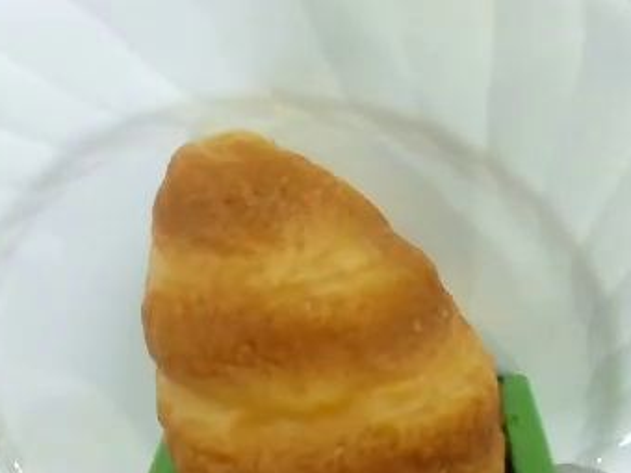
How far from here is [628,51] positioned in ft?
0.310

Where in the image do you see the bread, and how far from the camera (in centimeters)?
(316, 414), 9.3 centimeters

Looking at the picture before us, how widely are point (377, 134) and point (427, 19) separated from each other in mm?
20

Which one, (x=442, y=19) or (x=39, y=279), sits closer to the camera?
(x=442, y=19)

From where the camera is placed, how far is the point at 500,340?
0.394 ft

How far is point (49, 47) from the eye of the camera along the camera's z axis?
0.100m

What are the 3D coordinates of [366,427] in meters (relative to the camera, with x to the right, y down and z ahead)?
(0.007, 0.027, 0.093)

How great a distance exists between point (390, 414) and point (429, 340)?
0.042 ft

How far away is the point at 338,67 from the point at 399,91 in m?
0.010

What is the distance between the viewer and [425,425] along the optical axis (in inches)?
3.72

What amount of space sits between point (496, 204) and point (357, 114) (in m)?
0.028

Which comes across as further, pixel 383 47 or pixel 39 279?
pixel 39 279

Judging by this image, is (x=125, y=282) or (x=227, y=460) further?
(x=125, y=282)

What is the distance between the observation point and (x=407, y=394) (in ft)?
0.311

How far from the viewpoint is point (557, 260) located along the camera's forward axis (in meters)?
0.112

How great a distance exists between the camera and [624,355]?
11.8 cm

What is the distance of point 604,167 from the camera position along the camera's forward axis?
0.104 meters

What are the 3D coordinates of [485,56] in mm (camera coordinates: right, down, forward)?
(26, -28, 97)
